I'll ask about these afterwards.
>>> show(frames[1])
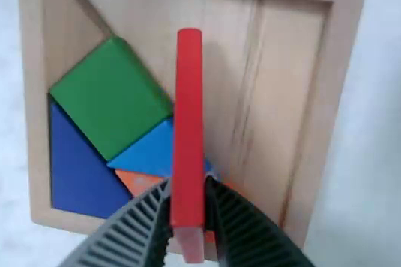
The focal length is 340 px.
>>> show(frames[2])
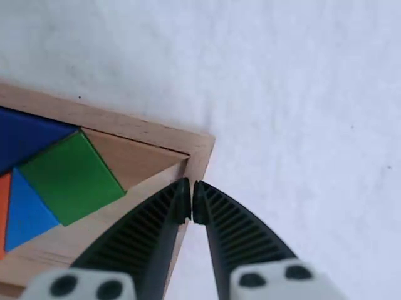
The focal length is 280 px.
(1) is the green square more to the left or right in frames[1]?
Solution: Left.
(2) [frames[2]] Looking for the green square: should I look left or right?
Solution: Left.
